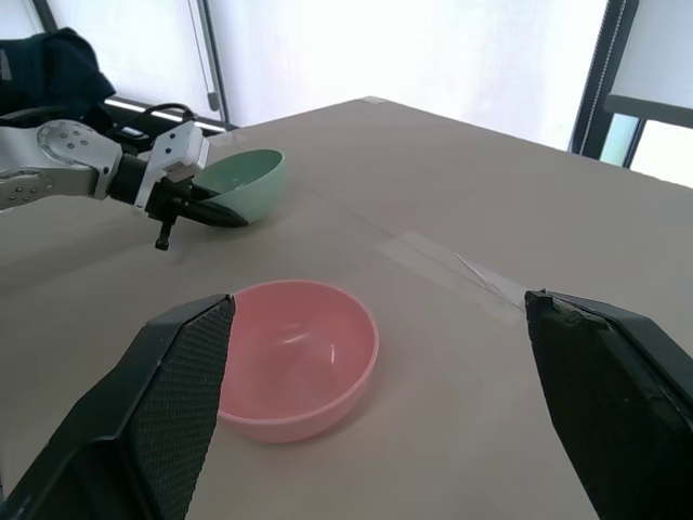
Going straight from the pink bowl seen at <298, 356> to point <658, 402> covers 0.291 m.
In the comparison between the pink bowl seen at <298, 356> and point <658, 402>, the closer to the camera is point <658, 402>.
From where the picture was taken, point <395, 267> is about 0.434 m away.
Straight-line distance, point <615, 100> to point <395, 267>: 0.683 m.
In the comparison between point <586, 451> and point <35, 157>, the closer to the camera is point <586, 451>.
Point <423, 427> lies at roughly 0.286 m from the camera.
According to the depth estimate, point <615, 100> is 0.813 m from the camera.
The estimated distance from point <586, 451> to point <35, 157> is 0.434 m.
